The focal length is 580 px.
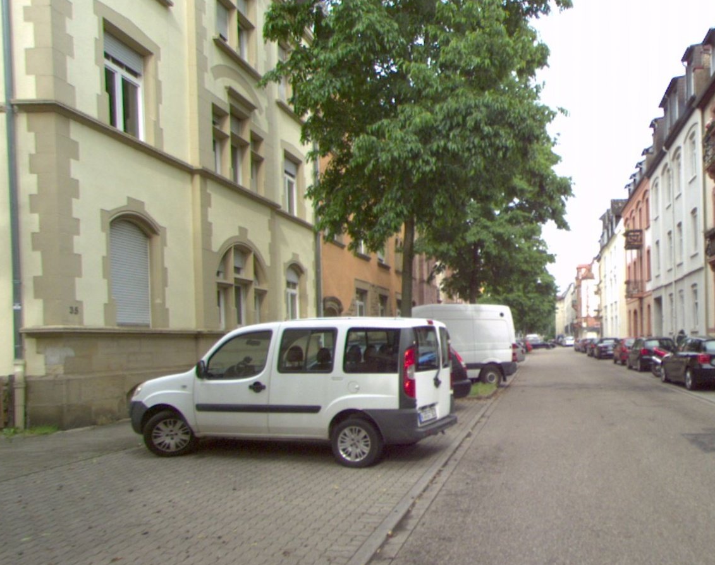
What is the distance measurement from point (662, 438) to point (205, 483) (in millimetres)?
6219

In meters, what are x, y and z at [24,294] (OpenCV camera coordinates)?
(-5.03, 0.31, 11.62)

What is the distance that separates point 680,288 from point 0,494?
89.2 ft

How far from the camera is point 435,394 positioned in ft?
24.4

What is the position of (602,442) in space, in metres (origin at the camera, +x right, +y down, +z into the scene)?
(3.67, 2.40, 7.94)

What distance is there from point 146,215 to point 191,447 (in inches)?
270

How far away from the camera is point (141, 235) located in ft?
44.8

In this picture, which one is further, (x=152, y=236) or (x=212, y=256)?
(x=212, y=256)

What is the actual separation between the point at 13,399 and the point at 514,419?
325 inches

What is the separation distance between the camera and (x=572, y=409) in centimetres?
1178

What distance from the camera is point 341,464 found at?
7.01 m

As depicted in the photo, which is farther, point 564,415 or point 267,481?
point 564,415

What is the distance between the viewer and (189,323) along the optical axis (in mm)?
14680

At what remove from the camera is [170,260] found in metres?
14.3

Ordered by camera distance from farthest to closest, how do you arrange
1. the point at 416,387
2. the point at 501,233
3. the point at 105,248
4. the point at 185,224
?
the point at 501,233 > the point at 185,224 > the point at 105,248 > the point at 416,387

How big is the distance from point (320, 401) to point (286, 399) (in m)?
0.44

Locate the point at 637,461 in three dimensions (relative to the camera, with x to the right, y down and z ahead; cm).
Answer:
(351, 227, 651)

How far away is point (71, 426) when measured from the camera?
11.3 metres

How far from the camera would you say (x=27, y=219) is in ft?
38.3

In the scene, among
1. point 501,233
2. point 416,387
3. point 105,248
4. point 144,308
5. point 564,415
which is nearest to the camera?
point 416,387

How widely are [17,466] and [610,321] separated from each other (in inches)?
2199

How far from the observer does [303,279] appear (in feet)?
67.9

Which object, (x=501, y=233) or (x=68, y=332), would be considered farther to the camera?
(x=501, y=233)
